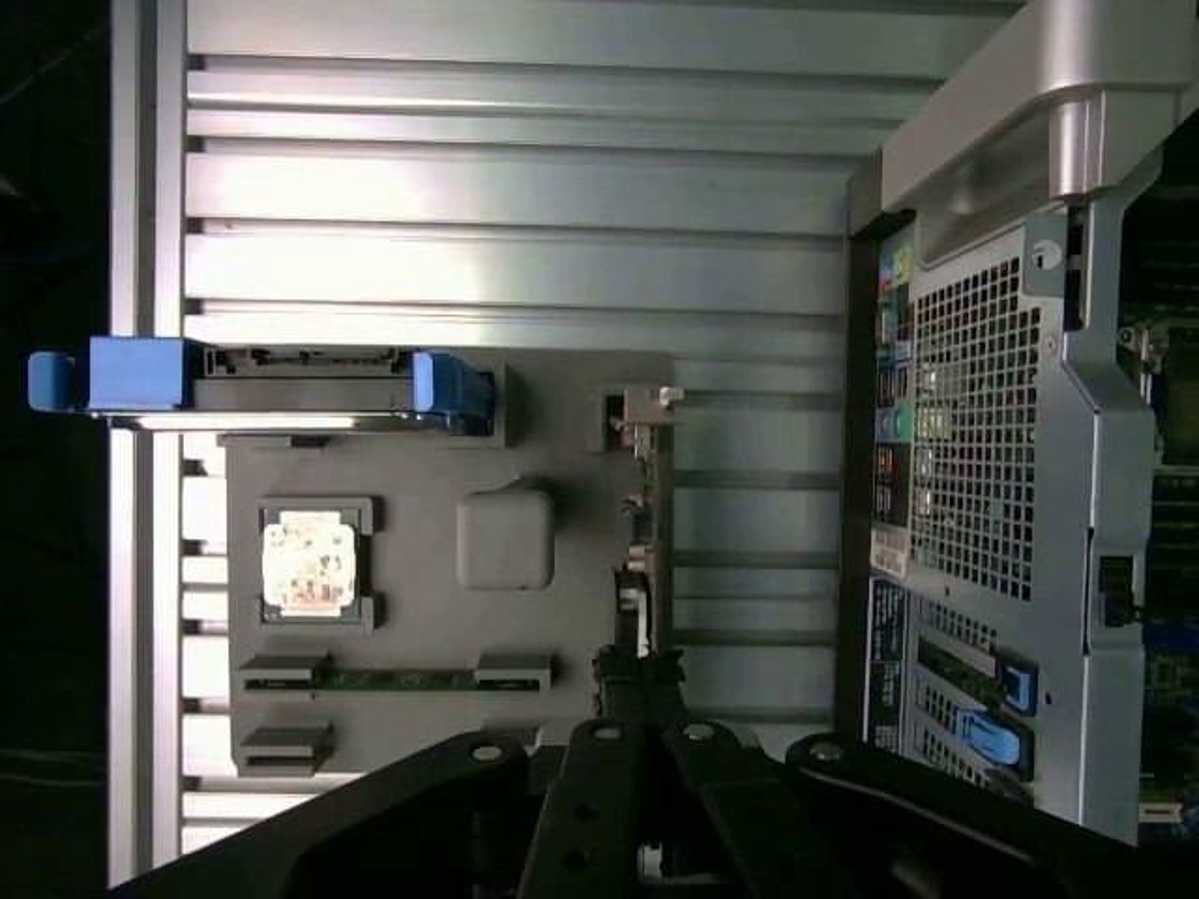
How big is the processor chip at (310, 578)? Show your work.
True span: about 5.0 cm
Endpoints: (310, 512), (310, 617)
Span in pixels = 617 - 512 = 105 px
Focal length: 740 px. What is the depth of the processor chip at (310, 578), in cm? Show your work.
Distance = focal length * true span / span in pixels = 740 * 5.0 / 105 = 35.2 cm
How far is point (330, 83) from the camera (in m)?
0.363
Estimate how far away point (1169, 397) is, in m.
0.350
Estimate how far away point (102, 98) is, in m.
1.174
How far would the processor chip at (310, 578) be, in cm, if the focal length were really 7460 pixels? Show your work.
Distance = focal length * true span / span in pixels = 7460 * 5.0 / 105 = 355.2 cm
